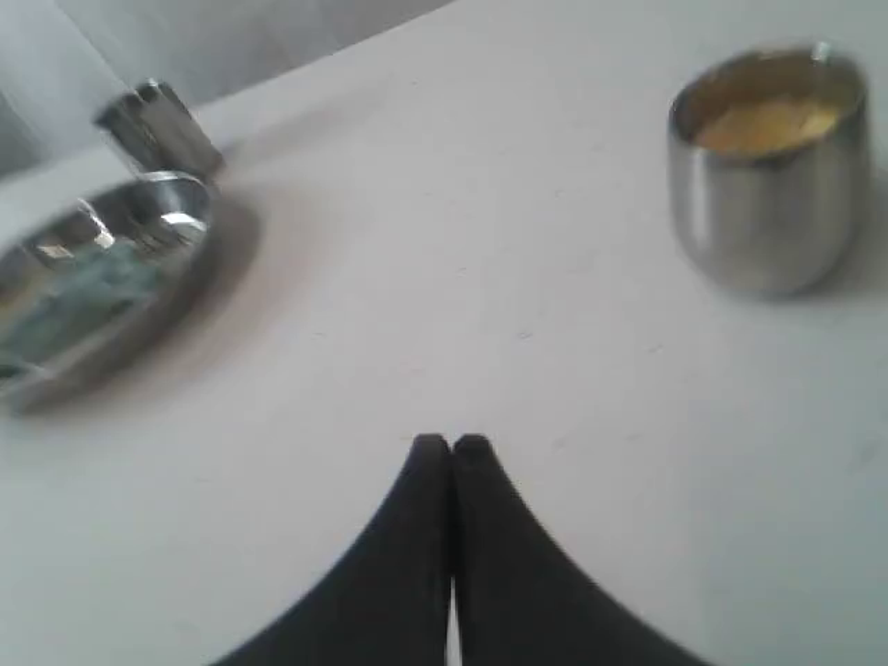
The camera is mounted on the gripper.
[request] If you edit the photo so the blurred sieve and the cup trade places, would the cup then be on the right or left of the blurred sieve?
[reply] left
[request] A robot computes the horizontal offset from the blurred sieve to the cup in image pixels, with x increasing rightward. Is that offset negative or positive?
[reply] positive
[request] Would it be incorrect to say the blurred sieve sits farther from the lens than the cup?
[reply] no
